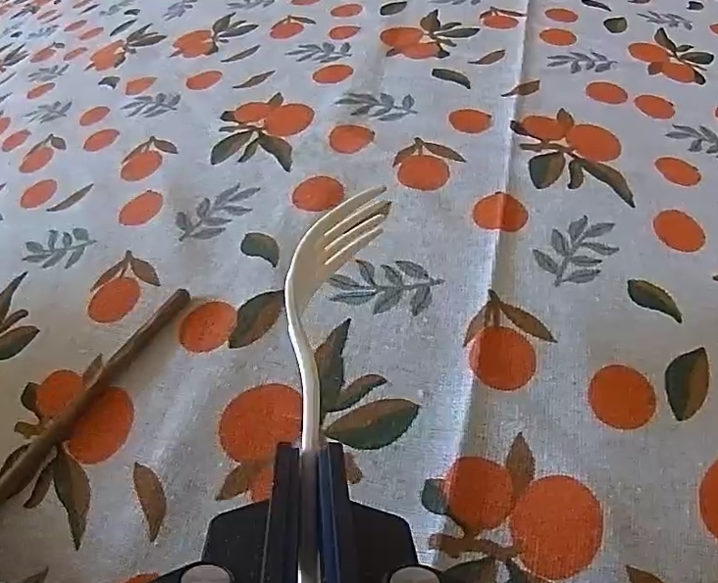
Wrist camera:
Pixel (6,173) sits two hundred eighty-six millimetres from the camera.
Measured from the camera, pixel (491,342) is one hundred eighty millimetres away.
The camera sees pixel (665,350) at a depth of one hundred seventy millimetres.
